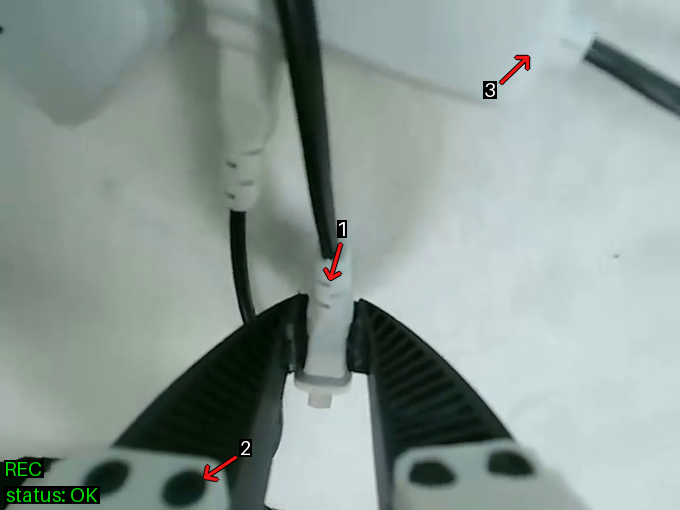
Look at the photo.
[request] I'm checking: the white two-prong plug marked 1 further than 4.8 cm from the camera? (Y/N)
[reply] Y
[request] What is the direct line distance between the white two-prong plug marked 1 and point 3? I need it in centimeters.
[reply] roughly 6.3 cm
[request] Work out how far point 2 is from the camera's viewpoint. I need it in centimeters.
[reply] roughly 7.3 cm
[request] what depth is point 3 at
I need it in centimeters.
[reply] roughly 9.1 cm
